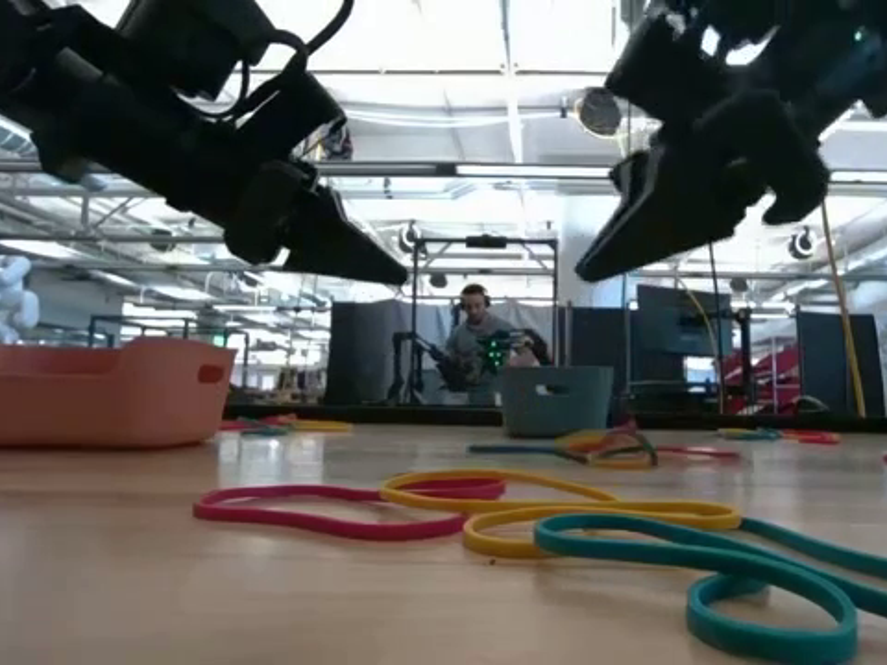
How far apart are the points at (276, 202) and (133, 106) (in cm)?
12.2
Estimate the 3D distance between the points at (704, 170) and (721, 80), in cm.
5.6
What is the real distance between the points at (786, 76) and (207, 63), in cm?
33.3
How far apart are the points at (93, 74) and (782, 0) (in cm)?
41.8
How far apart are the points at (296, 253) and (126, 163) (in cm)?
11.0
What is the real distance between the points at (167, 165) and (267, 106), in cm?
6.7
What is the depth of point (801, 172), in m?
0.26
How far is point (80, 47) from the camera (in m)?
0.35
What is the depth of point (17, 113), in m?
0.36
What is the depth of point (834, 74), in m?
0.32
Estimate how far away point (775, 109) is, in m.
0.25
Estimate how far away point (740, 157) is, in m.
0.28
